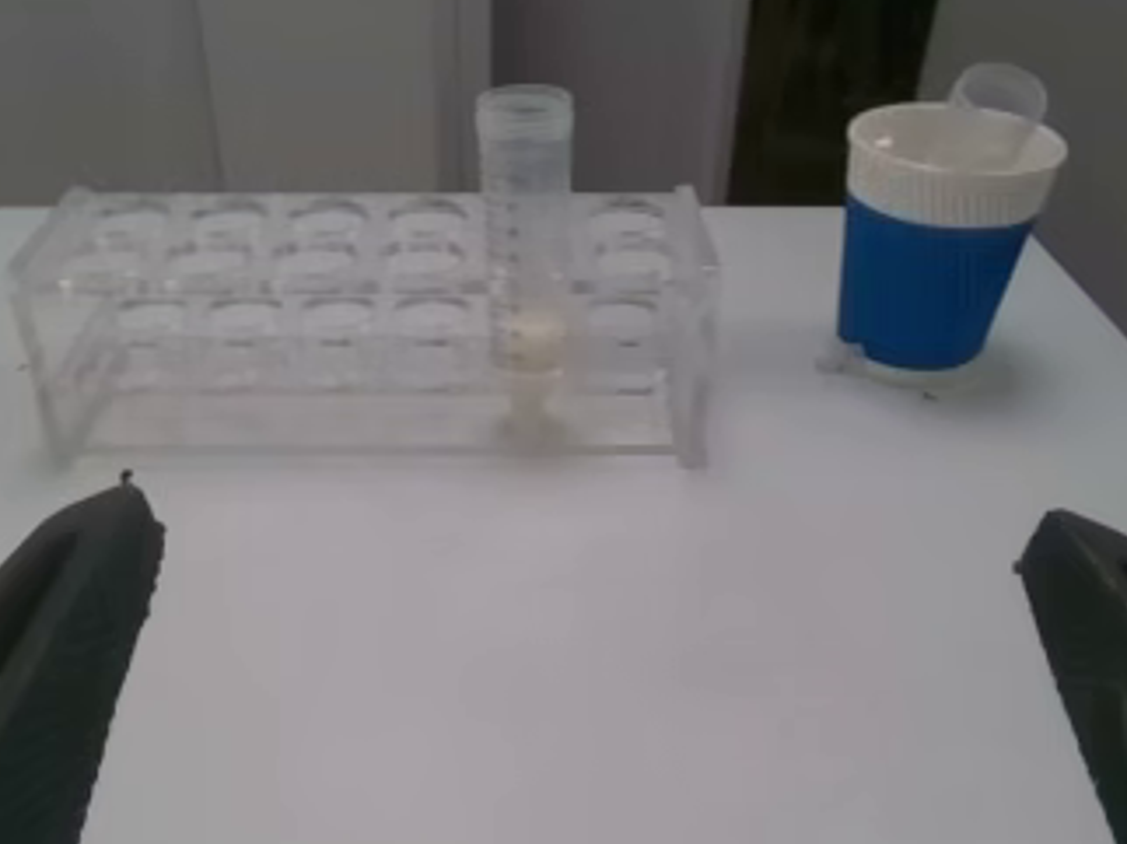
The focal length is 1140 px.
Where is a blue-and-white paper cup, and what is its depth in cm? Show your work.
Position in the image: (936, 218)
Edges: (944, 374), (959, 105)
Size in pixels = sqrt((959 - 944)^2 + (374 - 105)^2) = 269 px
Actual size: about 10.3 cm
Depth = focal length * actual size / size in pixels = 1140 * 10.3 / 269 = 43.7 cm
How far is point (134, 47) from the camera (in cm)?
127.8
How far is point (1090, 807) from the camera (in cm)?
29.0
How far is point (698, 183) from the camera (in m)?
1.239
